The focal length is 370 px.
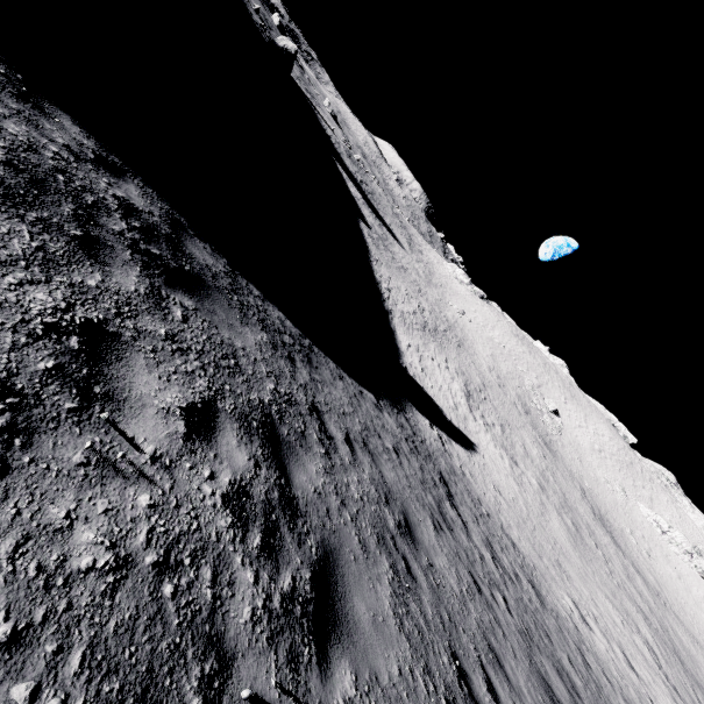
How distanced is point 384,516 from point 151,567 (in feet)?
15.3

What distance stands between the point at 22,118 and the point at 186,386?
342cm

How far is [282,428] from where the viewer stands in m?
4.85

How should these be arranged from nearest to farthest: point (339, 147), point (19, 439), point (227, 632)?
1. point (19, 439)
2. point (227, 632)
3. point (339, 147)

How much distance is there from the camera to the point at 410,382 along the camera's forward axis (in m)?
26.4

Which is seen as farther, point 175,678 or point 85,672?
point 175,678

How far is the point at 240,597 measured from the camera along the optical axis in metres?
2.55

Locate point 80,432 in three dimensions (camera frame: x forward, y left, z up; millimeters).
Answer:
(2301, 1652, -491)

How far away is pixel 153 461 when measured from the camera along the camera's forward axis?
2.63 m

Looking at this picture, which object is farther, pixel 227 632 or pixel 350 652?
pixel 350 652

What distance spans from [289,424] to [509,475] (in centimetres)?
2884

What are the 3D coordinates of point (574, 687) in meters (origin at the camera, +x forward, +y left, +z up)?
(9.54, -5.73, -8.63)

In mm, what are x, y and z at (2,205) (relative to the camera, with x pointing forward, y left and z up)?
(2943, 2721, 1143)

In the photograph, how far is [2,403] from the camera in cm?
202

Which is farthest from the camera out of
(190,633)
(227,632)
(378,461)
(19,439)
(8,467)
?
(378,461)

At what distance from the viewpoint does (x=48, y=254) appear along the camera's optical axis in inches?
120

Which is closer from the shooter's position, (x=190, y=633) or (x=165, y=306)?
(x=190, y=633)

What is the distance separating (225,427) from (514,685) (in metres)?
6.76

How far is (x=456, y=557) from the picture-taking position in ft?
28.2

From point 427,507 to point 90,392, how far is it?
28.9 ft

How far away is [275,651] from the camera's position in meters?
2.53

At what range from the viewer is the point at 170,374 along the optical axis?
345cm

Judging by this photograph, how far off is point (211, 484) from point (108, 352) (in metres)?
1.32
